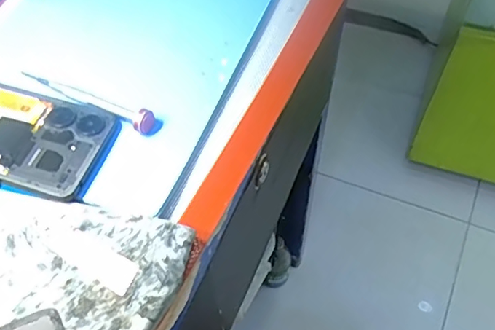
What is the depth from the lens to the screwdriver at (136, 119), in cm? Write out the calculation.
Edges: (25, 71), (152, 135)
Physical span across the line of sight ≈ 10.5 cm
Span in the image = √((152 - 25)² + (135 - 71)²) = 142 px
Focal length ≈ 510 px
Distance from the camera = focal length · physical span / span in the image = 510 · 10.5 / 142 = 37.7 cm
